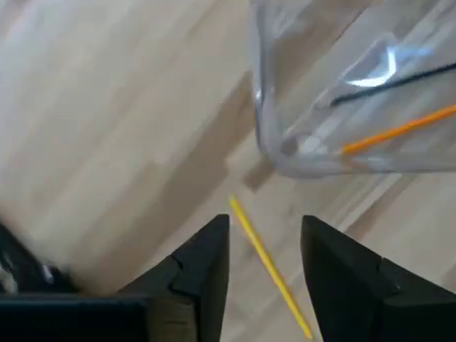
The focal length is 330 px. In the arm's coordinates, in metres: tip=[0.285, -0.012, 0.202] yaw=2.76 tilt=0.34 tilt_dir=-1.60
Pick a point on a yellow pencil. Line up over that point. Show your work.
Yellow pencil: pixel (235, 205)
Where the gripper would land: (278, 187)
Offset right in the picture: about -0.043 m
Offset up in the picture: about -0.018 m
Picture right, in the arm's axes = (cos(yaw), sin(yaw)) = (cos(2.76), sin(2.76)) = (-0.928, 0.372)
Picture up, in the arm's axes = (-sin(yaw), cos(yaw)) = (-0.372, -0.928)
Move = offset right * picture right + offset up * picture up = -0.043 * (-0.928, 0.372) + (-0.018) * (-0.372, -0.928) = (0.047, 0.001) m
Target = tip + move = (0.285, -0.012) + (0.047, 0.001) = (0.332, -0.011) m
Distance to move = sqrt(0.047^2 + 0.001^2) = 0.047 m
Lined up before the move (within 0.02 m)? 0.047 >= 0.02, so no
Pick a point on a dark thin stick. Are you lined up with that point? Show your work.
Dark thin stick: pixel (367, 92)
Where the gripper would land: (278, 187)
Offset right in the picture: about 0.084 m
Offset up in the picture: about 0.091 m
Picture right, in the arm's axes = (cos(yaw), sin(yaw)) = (cos(2.76), sin(2.76)) = (-0.928, 0.372)
Picture up, in the arm's axes = (-sin(yaw), cos(yaw)) = (-0.372, -0.928)
Move = offset right * picture right + offset up * picture up = 0.084 * (-0.928, 0.372) + 0.091 * (-0.372, -0.928) = (-0.112, -0.053) m
Target = tip + move = (0.285, -0.012) + (-0.112, -0.053) = (0.173, -0.065) m
Distance to move = sqrt((-0.112)^2 + (-0.053)^2) = 0.124 m
Lined up (within 0.02 m)? 0.124 >= 0.02, so no
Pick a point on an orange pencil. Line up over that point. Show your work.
Orange pencil: pixel (356, 147)
Where the gripper would land: (278, 187)
Offset right in the picture: about 0.075 m
Offset up in the picture: about 0.040 m
Picture right, in the arm's axes = (cos(yaw), sin(yaw)) = (cos(2.76), sin(2.76)) = (-0.928, 0.372)
Picture up, in the arm's axes = (-sin(yaw), cos(yaw)) = (-0.372, -0.928)
Move = offset right * picture right + offset up * picture up = 0.075 * (-0.928, 0.372) + 0.040 * (-0.372, -0.928) = (-0.084, -0.009) m
Target = tip + move = (0.285, -0.012) + (-0.084, -0.009) = (0.201, -0.021) m
Distance to move = sqrt((-0.084)^2 + (-0.009)^2) = 0.084 m
Lined up before the move (within 0.02 m)? 0.084 >= 0.02, so no
